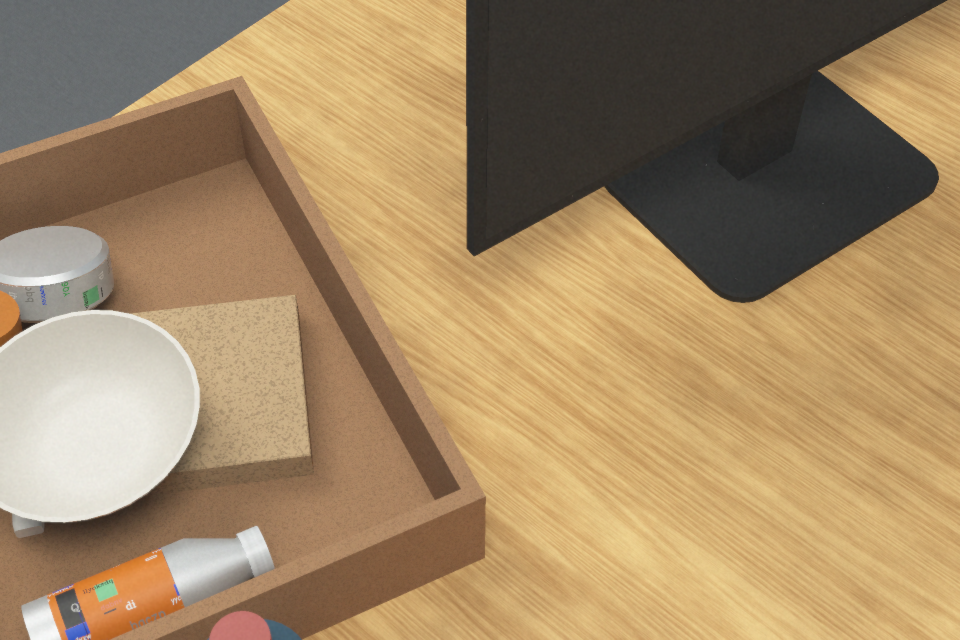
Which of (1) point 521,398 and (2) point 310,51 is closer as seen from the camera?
(1) point 521,398

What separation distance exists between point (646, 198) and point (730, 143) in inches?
2.94

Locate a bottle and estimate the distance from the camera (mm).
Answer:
(147, 588), 801 mm

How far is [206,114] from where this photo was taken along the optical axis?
1.028 meters

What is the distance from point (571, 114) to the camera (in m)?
0.847

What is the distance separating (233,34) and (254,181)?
3.956 feet

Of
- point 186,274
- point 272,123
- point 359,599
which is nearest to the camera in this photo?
point 359,599

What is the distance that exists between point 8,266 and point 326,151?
265mm

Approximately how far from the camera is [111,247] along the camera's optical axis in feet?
3.355

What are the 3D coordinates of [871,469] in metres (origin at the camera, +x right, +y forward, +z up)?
(0.256, 0.913, -0.098)

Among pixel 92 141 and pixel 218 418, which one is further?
pixel 92 141

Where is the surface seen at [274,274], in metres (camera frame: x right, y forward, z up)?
(-0.148, 1.008, 0.033)

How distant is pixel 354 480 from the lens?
90.2 cm

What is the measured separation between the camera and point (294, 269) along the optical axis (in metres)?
1.011

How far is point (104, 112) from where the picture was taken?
82.29 inches

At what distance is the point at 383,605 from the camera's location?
85.2cm

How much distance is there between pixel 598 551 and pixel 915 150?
0.431 m

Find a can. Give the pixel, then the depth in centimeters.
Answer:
(55,271), 93.3 centimeters

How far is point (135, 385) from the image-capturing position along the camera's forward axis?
35.43 inches
